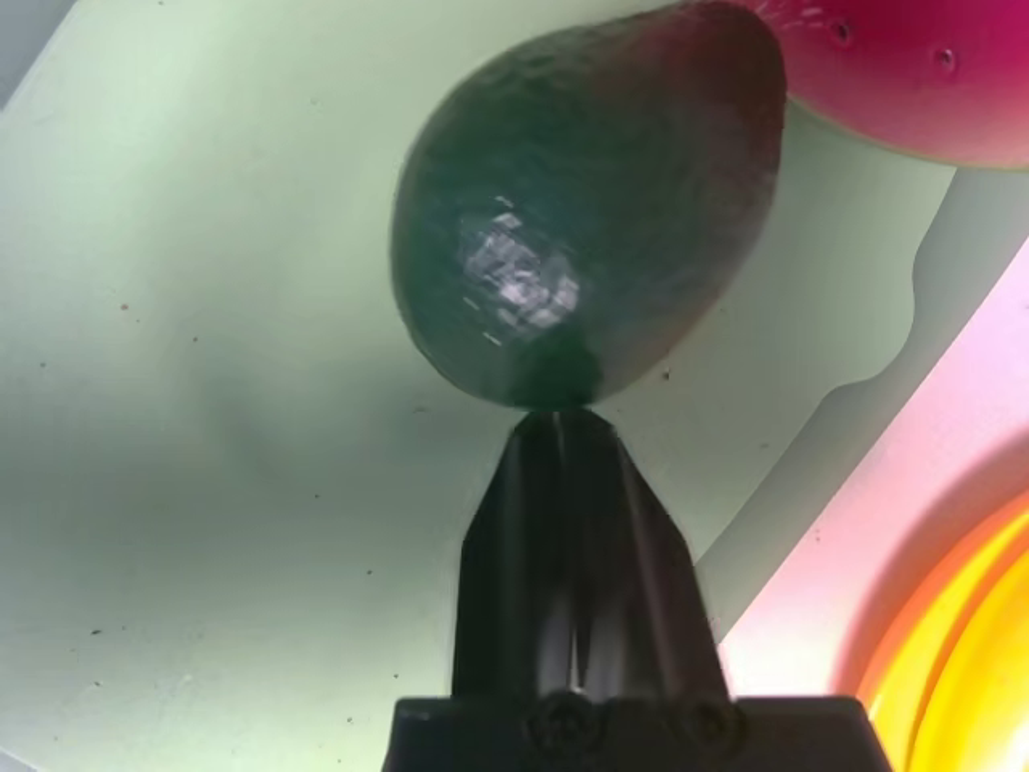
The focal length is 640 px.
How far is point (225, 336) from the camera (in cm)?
13.5
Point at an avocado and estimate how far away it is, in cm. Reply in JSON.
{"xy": [587, 188], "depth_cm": 8.9}
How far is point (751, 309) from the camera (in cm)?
15.3
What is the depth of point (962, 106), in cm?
12.9
